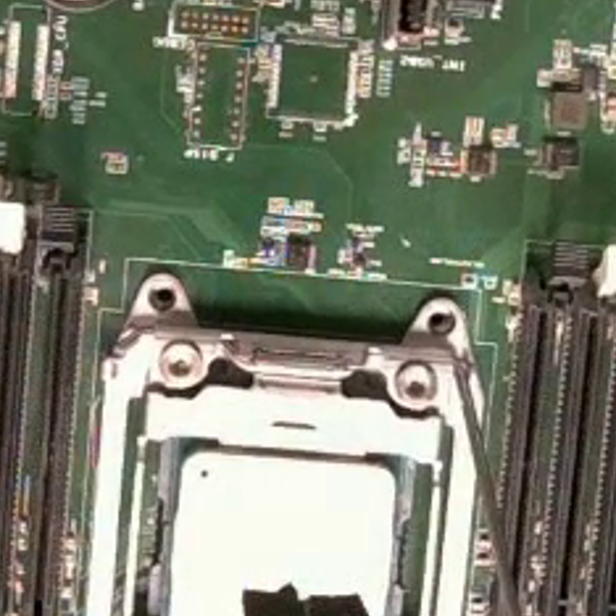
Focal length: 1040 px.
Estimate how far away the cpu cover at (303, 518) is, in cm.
20.8
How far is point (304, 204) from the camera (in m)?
0.208
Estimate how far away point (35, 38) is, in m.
0.207
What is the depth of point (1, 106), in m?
0.207
